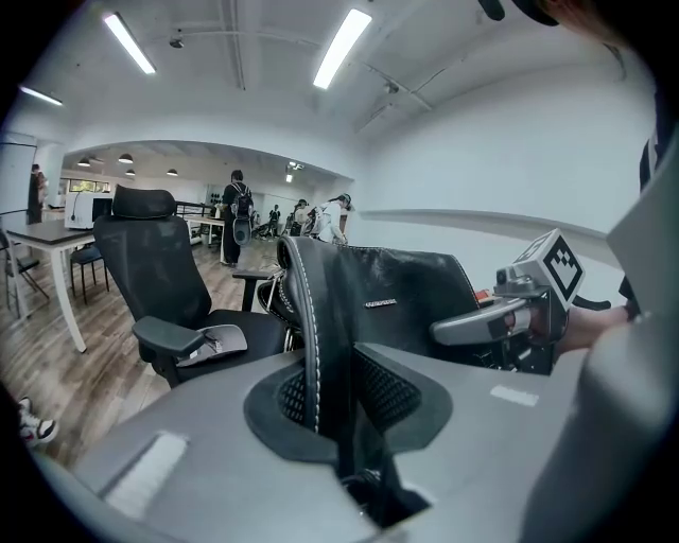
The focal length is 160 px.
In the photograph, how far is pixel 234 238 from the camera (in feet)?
7.650

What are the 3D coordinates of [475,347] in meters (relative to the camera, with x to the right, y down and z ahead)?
(0.135, 0.078, 0.124)

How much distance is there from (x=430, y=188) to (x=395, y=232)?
78.3 centimetres

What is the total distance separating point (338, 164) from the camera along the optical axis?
111.44 inches

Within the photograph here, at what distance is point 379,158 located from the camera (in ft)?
8.292

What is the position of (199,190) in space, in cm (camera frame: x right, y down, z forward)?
(-455.7, -256.9, 384.4)

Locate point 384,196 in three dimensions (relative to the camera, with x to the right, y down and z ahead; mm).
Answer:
(685, -1175, 2390)

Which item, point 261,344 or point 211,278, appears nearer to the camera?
point 261,344

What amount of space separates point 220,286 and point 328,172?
2.769 metres

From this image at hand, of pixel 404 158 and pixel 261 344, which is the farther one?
pixel 404 158

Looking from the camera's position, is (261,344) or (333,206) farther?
(333,206)

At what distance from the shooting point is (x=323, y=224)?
210.3 centimetres

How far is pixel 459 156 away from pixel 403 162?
2.955 ft

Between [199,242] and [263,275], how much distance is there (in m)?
3.860

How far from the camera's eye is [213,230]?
2958mm

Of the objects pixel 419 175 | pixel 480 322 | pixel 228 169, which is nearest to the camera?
pixel 480 322

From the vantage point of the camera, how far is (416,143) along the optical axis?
70.27 inches

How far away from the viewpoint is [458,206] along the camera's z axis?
1.347 meters

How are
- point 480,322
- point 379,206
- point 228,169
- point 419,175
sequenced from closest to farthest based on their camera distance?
1. point 480,322
2. point 419,175
3. point 379,206
4. point 228,169

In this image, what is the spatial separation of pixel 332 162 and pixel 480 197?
2611mm

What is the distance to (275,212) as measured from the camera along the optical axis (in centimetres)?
499.1

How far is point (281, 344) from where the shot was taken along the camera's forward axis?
0.647m

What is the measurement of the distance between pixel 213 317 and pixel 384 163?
3.028 metres
